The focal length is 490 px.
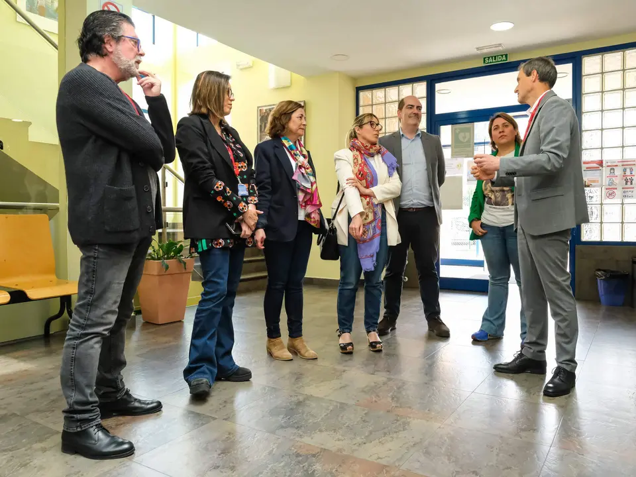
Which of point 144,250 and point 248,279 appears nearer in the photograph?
point 144,250

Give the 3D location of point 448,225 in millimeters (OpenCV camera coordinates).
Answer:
(1691, -167, 6309)

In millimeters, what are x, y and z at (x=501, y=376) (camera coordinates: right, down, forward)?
(972, 733, 2590)

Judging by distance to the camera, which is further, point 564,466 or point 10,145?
point 10,145

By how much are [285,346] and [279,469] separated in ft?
4.61

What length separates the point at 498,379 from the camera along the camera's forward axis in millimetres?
2547

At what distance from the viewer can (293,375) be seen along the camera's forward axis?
8.54 feet

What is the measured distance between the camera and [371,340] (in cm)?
312

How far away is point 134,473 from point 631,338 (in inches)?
133

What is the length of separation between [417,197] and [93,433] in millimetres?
2472

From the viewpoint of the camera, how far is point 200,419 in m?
2.02

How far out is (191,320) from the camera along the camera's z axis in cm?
414

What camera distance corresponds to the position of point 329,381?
2508 millimetres

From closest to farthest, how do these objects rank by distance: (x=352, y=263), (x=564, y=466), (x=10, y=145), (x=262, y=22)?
1. (x=564, y=466)
2. (x=352, y=263)
3. (x=10, y=145)
4. (x=262, y=22)

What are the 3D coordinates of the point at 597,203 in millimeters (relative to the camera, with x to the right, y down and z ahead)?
(3002, -380, 5234)

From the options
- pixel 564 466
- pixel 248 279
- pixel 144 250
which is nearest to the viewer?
pixel 564 466

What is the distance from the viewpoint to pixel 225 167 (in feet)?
7.79

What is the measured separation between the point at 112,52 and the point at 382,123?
17.1 feet

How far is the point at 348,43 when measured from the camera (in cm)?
529

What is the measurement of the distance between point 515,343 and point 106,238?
2.73 metres

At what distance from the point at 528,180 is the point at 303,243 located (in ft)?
4.08

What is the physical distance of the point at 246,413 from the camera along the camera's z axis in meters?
2.08

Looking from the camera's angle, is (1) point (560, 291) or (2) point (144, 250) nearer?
(2) point (144, 250)
